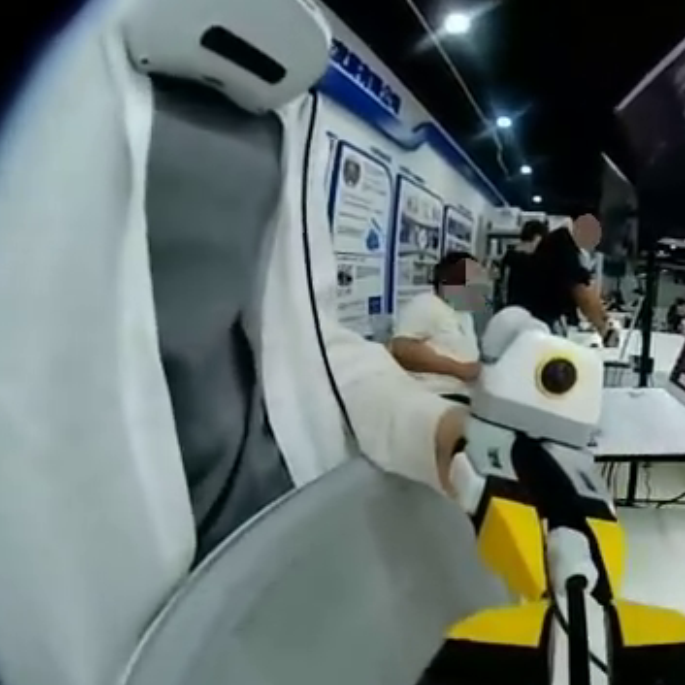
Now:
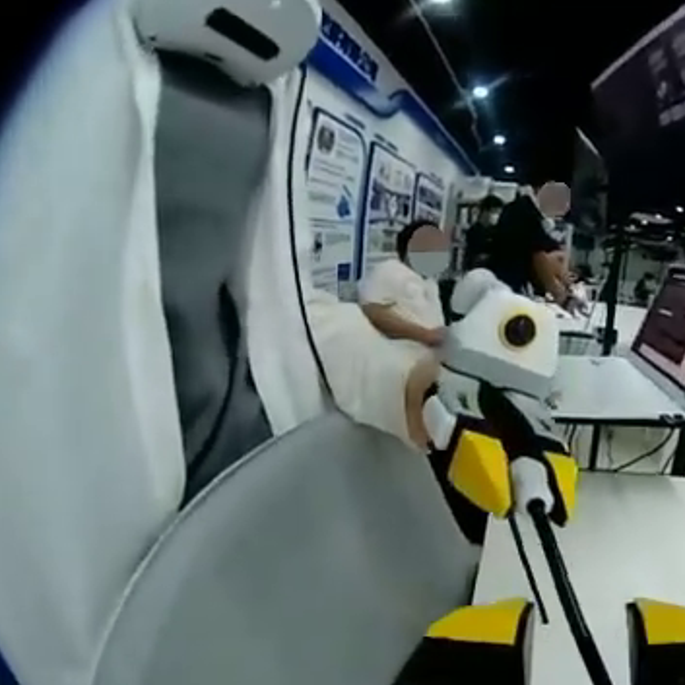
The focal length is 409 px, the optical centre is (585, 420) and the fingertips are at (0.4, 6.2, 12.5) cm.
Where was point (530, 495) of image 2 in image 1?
[570, 571]
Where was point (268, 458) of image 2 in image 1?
[290, 510]
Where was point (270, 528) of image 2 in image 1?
[292, 586]
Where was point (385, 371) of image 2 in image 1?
[413, 418]
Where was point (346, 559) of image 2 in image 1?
[375, 616]
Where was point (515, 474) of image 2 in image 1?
[551, 548]
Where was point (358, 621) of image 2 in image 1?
[387, 678]
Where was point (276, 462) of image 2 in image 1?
[298, 514]
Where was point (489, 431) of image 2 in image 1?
[523, 497]
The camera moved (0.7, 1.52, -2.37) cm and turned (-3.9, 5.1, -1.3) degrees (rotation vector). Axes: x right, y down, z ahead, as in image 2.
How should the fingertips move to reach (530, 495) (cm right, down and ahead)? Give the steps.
Match in image 1: (570, 571)
Lens distortion: too large to triangulate
Estimated depth ~ 18.5 cm
Right of the camera = (x - centre x) * depth / focal length = (530 - 585) * 18.5 / 409 = -2.5 cm
Down from the camera = (y - centre y) * depth / focal length = (495 - 420) * 18.5 / 409 = 3.4 cm
Offset = (right, down, depth) - fingertips = (-2.5, 3.4, 18.5) - (0.4, 6.2, 12.5) = (-2.9, -2.8, 6.0) cm
Between the fingers? no
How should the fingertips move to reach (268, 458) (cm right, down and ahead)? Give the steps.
Match in image 1: (290, 510)
Lens distortion: too large to triangulate
Estimated depth ~ 22.2 cm
Right of the camera ~ -22.1 cm
Down from the camera ~ 2.7 cm
Offset = (right, down, depth) - fingertips = (-22.1, 2.7, 22.2) - (0.4, 6.2, 12.5) = (-22.5, -3.5, 9.7) cm
Between the fingers? no
